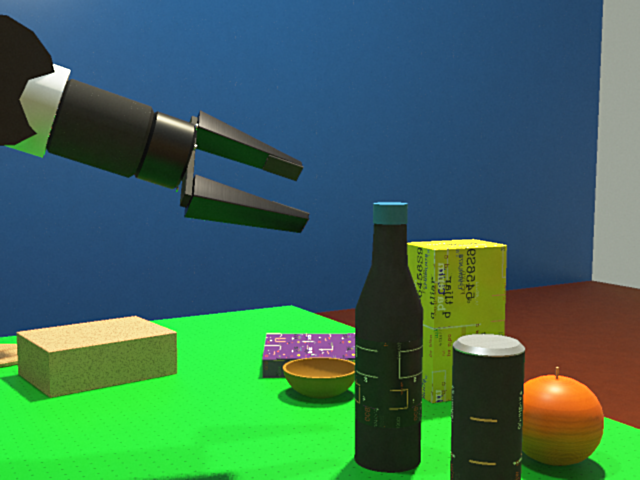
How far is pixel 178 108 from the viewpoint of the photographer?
411.5cm

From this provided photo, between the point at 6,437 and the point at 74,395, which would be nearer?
the point at 6,437

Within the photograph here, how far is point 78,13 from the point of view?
380.8 cm

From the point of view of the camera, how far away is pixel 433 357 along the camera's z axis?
0.84m

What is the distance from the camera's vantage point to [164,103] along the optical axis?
13.364ft

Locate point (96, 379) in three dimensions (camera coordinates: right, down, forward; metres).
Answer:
(-0.261, 0.163, 0.894)

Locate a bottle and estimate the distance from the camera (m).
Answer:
(388, 352), 0.649 m

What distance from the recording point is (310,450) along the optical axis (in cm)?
71.1

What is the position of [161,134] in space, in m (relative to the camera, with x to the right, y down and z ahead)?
(-0.129, -0.086, 0.624)

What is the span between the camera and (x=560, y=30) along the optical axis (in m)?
5.50

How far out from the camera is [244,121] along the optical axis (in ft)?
14.16

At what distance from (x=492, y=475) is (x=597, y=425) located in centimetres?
14.7

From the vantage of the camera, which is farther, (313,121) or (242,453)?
(313,121)

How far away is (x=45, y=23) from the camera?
3.73 meters

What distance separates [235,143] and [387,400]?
266 mm

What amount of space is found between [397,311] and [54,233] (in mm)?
3498

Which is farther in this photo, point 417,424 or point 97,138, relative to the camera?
point 417,424

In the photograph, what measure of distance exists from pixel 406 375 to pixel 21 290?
11.510 feet
